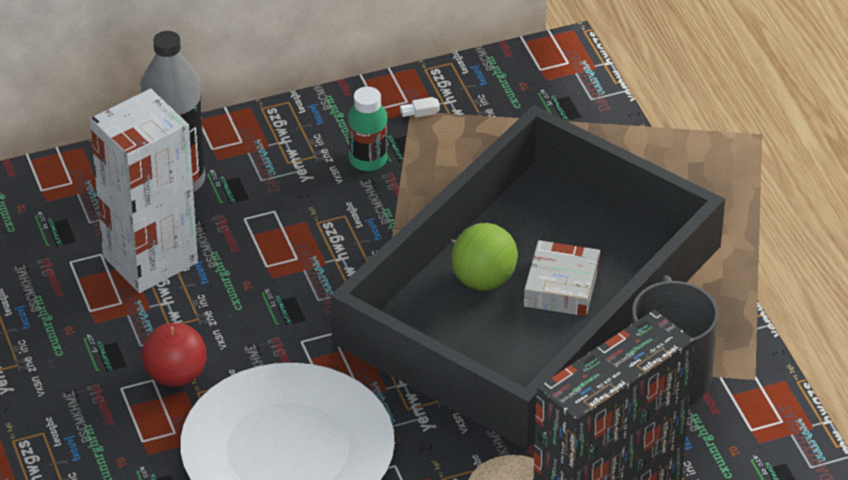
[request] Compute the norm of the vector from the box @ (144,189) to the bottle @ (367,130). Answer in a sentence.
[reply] The real-world distance between the box @ (144,189) and the bottle @ (367,130) is approximately 0.32 m.
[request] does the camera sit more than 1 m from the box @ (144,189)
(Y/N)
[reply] Y
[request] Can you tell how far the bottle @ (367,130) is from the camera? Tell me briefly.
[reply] Measured from the camera, the bottle @ (367,130) is 3.65 m away.
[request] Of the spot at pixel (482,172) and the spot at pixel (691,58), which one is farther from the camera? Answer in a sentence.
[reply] Comparing the spot at pixel (482,172) and the spot at pixel (691,58), the more distant object is the spot at pixel (691,58).
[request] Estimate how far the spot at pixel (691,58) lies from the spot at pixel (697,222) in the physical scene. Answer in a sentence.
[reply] The distance of the spot at pixel (697,222) from the spot at pixel (691,58) is about 1.53 m.
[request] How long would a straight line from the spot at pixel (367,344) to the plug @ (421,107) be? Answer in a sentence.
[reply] The distance from the spot at pixel (367,344) to the plug @ (421,107) is 0.40 m.
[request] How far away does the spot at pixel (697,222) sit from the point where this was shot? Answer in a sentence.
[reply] The camera sees the spot at pixel (697,222) at a depth of 3.53 m.
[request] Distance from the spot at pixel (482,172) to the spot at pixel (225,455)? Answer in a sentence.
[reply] The vector from the spot at pixel (225,455) to the spot at pixel (482,172) has a length of 0.46 m.
